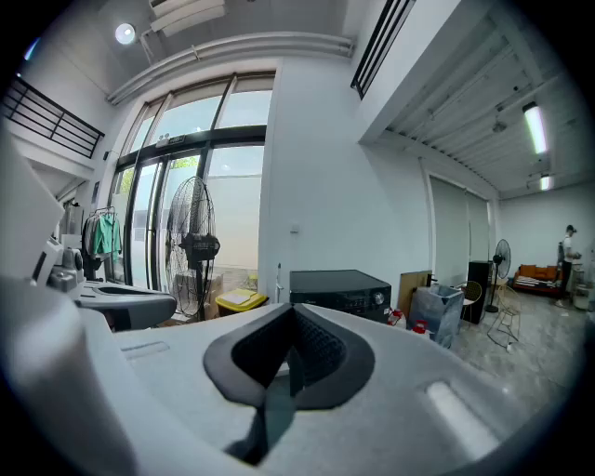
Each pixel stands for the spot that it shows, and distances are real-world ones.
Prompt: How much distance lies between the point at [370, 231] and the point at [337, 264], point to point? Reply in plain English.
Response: A straight line from the point at [370, 231] to the point at [337, 264] would be 0.53 m long.

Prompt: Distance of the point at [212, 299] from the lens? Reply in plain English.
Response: In camera coordinates, the point at [212, 299] has a depth of 1.17 m.

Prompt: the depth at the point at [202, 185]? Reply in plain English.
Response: The distance from the camera to the point at [202, 185] is 1.55 m.

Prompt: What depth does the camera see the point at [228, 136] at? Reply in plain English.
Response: Looking through the camera, the point at [228, 136] is about 1.59 m away.

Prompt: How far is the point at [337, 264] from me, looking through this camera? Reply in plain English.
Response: The estimated depth of the point at [337, 264] from the camera is 1.42 m.

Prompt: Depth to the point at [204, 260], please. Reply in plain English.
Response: The picture puts the point at [204, 260] at a depth of 0.74 m.

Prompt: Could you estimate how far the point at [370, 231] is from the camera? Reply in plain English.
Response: Along the camera's viewing axis, the point at [370, 231] is 1.46 m out.

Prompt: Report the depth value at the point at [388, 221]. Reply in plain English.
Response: In this image, the depth of the point at [388, 221] is roughly 1.48 m.

